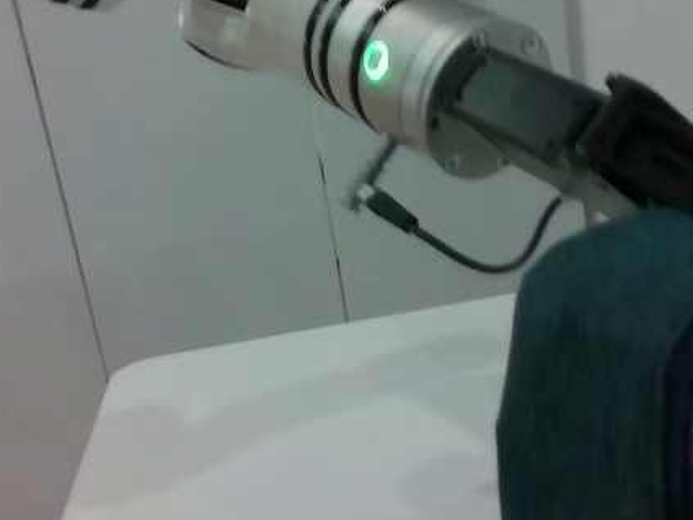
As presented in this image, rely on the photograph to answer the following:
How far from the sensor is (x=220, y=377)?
2.169 feet

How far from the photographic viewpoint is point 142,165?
1371 mm

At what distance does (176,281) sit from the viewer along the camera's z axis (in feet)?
4.679

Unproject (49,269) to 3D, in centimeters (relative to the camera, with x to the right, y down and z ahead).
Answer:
(-42.3, 1.4, 142.3)

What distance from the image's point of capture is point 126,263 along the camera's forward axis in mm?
1418

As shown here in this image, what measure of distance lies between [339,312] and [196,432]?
33.63 inches

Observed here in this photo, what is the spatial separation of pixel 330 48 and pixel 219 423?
0.851 feet

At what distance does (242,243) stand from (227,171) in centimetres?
10.6

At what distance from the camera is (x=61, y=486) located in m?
1.539

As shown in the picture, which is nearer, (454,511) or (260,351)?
(454,511)

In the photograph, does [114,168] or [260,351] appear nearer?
[260,351]

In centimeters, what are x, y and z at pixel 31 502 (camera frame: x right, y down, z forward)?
(-48.4, 37.4, 155.0)

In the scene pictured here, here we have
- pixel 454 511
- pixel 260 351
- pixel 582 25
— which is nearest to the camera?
pixel 454 511

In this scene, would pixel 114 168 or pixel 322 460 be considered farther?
pixel 114 168

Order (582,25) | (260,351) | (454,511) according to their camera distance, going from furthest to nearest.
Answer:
(582,25), (260,351), (454,511)

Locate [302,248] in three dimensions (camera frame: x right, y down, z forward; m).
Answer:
(-0.063, -0.016, 1.407)

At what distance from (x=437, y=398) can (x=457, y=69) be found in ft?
0.835

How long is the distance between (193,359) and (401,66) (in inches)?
13.82

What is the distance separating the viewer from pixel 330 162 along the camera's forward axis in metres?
1.369

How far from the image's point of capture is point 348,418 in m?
0.580

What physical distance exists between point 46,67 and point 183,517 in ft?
3.182

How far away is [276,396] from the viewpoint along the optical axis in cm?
61.9

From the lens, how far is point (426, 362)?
0.642 m
